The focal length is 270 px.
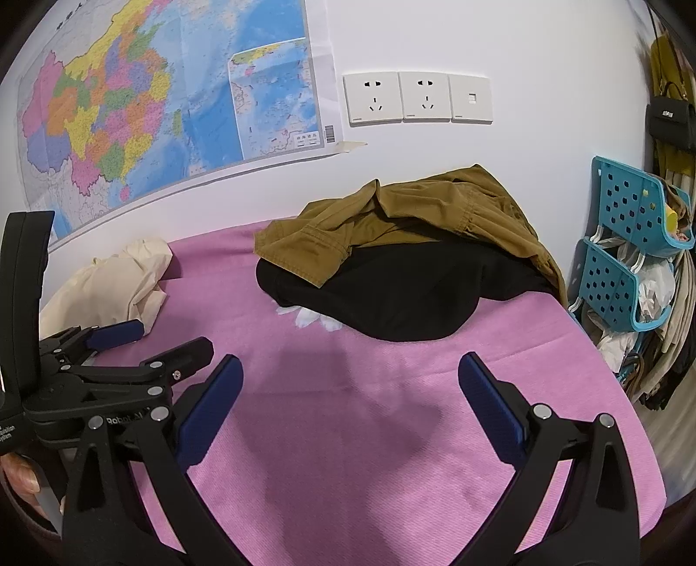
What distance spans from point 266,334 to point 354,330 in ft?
0.359

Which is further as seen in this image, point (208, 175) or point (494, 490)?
point (208, 175)

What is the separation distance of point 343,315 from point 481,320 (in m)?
0.169

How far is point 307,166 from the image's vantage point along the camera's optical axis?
36.1 centimetres

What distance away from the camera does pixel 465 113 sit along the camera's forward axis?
12.29 inches

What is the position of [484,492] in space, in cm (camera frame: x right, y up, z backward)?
(10.6, -15.6, -14.1)

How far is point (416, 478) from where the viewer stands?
165 mm

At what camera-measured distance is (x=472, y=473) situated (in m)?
0.157

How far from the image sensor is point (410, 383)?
0.243 meters

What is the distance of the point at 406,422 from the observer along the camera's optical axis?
207 mm

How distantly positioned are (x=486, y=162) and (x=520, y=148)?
0.082 metres

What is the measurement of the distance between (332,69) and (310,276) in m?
0.284

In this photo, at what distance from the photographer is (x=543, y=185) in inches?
15.38

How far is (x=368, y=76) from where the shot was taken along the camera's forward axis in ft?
0.920

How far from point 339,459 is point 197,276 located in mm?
388

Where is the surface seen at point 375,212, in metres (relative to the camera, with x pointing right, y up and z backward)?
(0.043, 0.105, -0.370)

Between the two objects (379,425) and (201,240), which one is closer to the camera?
(379,425)

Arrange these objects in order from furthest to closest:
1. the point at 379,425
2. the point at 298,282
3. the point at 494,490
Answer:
1. the point at 298,282
2. the point at 379,425
3. the point at 494,490

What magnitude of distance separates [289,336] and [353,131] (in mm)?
287

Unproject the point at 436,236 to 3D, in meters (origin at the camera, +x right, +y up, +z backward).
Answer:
(0.130, 0.073, -0.366)

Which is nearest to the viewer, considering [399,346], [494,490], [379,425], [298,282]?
[494,490]

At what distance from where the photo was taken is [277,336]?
32.2 cm

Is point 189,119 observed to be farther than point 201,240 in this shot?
No
